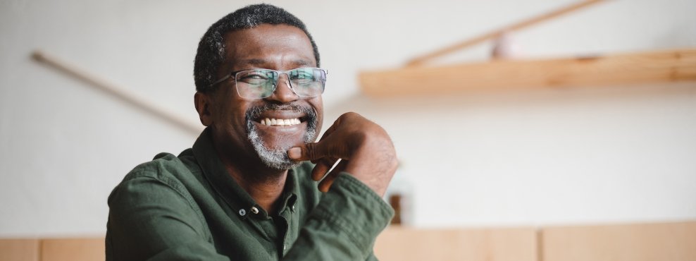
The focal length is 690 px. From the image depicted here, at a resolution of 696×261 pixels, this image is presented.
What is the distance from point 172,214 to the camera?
100 centimetres

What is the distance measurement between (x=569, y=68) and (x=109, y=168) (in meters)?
1.70

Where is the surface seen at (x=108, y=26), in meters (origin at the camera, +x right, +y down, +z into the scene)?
(-0.92, -0.40, 2.66)

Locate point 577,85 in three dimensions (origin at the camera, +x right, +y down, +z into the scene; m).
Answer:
(0.79, -0.16, 2.38)

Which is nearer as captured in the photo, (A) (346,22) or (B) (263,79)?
(B) (263,79)

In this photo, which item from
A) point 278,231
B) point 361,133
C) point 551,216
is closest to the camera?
point 361,133

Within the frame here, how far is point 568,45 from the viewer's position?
7.99 feet

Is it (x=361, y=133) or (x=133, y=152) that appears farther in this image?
(x=133, y=152)

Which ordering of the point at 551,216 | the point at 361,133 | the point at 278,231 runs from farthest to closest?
the point at 551,216
the point at 278,231
the point at 361,133

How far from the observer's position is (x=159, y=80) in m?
2.63

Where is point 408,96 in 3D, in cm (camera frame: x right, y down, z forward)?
(22, -12, 250)

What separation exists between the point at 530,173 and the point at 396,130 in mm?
498

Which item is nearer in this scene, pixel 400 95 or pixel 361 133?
pixel 361 133

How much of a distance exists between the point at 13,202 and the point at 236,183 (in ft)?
5.92

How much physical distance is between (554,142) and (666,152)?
1.22ft

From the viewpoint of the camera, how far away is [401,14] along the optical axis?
8.32 feet

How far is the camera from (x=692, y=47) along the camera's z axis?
2293 millimetres

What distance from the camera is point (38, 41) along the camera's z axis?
8.73 ft

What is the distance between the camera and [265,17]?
1239 mm

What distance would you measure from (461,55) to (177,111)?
1076 millimetres

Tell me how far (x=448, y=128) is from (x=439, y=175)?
6.9 inches

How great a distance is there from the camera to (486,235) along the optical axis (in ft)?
6.72

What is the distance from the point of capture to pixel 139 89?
2.63m
